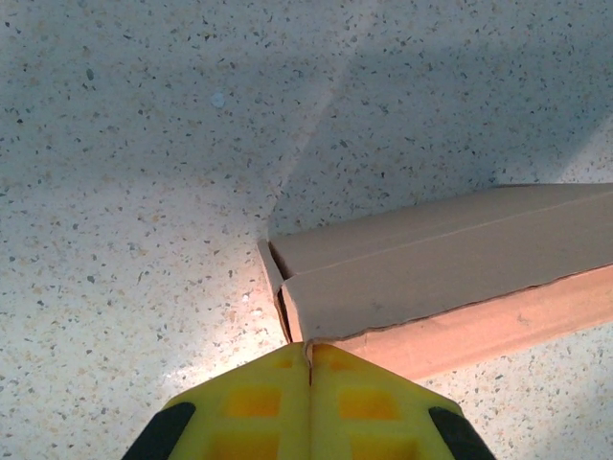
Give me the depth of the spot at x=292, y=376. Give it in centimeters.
7.3 centimeters
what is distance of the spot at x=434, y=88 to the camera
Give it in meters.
0.218 meters
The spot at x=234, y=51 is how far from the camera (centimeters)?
19.7 centimeters
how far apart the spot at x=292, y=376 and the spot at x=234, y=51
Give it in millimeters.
179 millimeters
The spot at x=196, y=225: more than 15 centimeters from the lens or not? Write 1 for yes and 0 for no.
1
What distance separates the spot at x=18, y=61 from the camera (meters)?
0.181 meters
